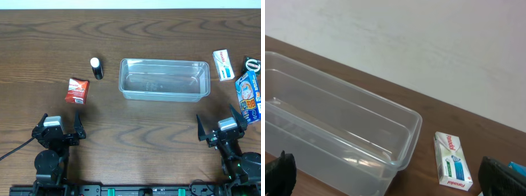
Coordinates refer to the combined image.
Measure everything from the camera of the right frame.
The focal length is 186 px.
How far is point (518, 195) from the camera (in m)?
0.07
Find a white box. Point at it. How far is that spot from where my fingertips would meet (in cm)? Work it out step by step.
Where the fingertips would meet: at (386, 170), depth ~ 9.5 cm
White box: at (453, 160), depth ~ 33.4 cm
Forward = object depth - fingertip depth = 33.4 - 9.5 = 23.9 cm
Right of the fingertips ~ 12.0 cm
Down from the fingertips ~ 7.0 cm
Distance = sqrt(forward**2 + right**2 + down**2) = sqrt(23.9**2 + 12.0**2 + 7.0**2) = 27.6 cm
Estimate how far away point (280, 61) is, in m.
0.34
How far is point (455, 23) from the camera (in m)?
0.49
